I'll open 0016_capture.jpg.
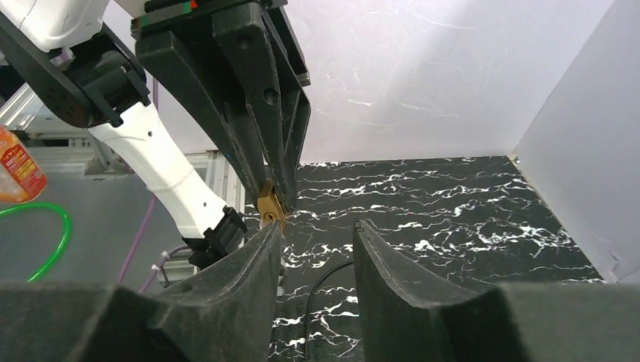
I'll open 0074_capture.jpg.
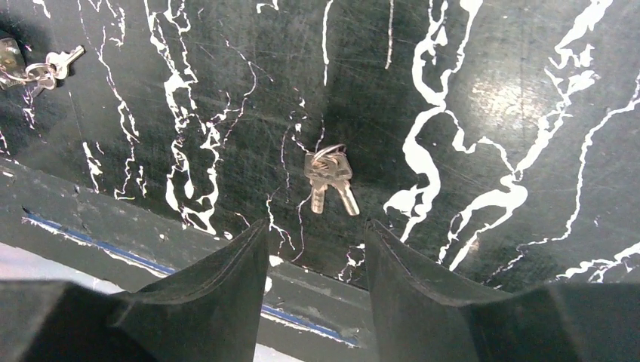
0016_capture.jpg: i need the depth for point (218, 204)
Approx. 48.4 cm.

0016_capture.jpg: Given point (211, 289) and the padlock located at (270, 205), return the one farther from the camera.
The padlock located at (270, 205).

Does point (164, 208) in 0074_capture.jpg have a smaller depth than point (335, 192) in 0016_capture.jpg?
Yes.

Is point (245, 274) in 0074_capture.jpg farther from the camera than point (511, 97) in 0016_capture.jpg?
No.

